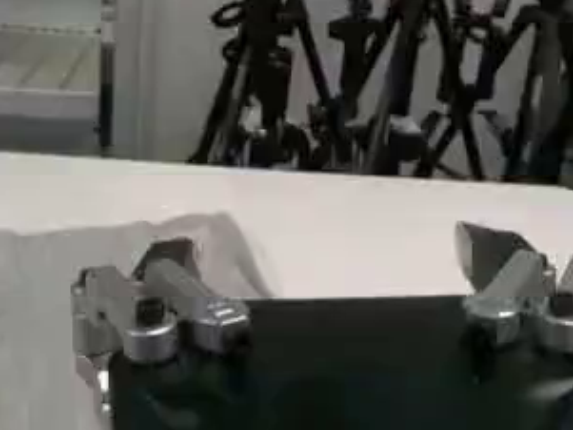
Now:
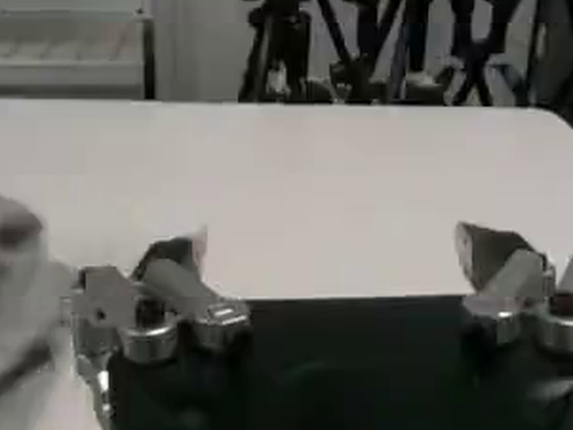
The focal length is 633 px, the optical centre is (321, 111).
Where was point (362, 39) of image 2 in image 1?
[345, 78]
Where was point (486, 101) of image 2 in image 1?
[472, 150]
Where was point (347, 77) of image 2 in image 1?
[326, 119]
